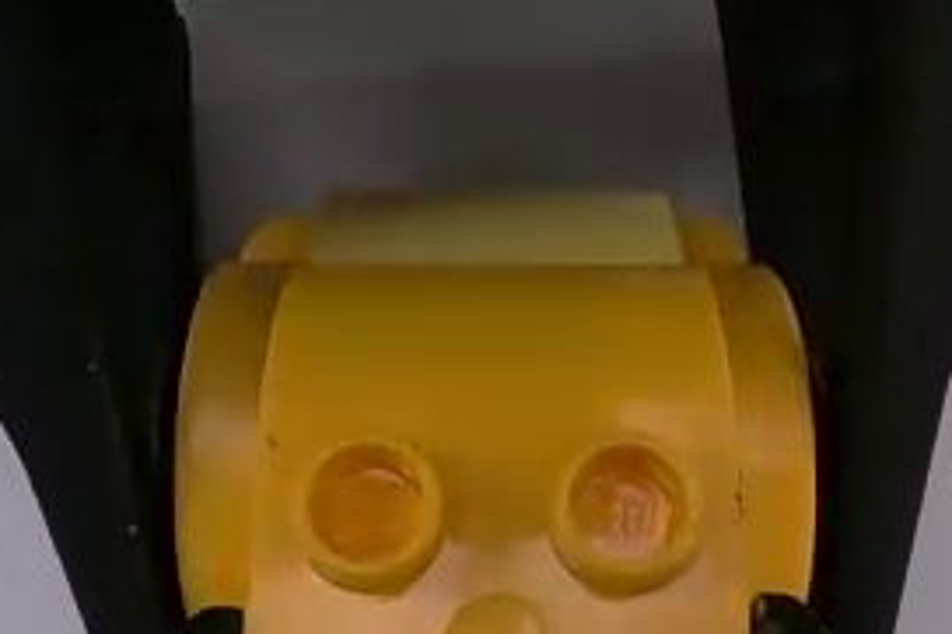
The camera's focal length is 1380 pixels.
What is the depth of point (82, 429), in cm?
10.5
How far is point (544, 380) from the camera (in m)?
0.094
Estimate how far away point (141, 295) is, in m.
0.111
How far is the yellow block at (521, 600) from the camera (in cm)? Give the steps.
Actual size ≈ 3.8 cm
Edge pixels: (187, 600), (747, 600)
Apparent size = 747 − 187 = 560 px
Depth = focal length × actual size ÷ apparent size = 1380 × 3.8 ÷ 560 = 9.4 cm
